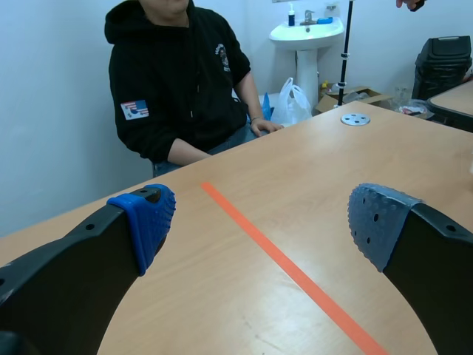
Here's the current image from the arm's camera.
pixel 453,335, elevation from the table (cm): 25.8
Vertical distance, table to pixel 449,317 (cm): 26.2
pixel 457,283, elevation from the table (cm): 27.3
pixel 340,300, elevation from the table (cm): 0.0
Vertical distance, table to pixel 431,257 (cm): 27.4
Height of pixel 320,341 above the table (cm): 0.0
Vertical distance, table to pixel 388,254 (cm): 26.1
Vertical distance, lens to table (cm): 34.7
